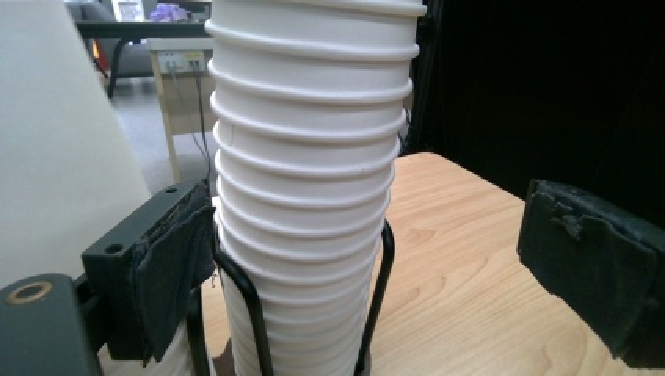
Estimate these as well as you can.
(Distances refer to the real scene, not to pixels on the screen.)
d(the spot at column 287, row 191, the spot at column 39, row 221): 3.0in
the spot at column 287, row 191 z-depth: 5.3in
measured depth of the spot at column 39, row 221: 3.6in
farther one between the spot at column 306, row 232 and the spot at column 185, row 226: The spot at column 306, row 232
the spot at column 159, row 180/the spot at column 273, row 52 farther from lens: The spot at column 159, row 180
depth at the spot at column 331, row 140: 4.8in
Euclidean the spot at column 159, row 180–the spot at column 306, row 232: 75.0in
